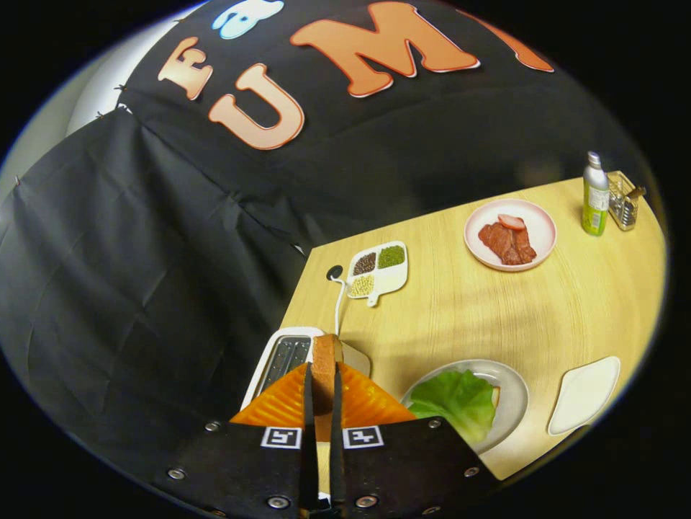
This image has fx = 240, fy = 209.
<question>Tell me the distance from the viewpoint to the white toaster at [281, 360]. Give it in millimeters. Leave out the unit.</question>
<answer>299</answer>
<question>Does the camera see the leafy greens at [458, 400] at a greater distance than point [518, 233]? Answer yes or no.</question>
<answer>No.</answer>
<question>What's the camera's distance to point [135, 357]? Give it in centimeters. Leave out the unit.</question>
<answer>47.5</answer>
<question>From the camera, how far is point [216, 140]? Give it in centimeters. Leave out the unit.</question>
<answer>69.3</answer>
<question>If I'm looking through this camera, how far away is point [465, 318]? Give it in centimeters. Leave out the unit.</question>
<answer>36.3</answer>
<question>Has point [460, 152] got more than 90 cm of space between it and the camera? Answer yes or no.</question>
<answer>No.</answer>
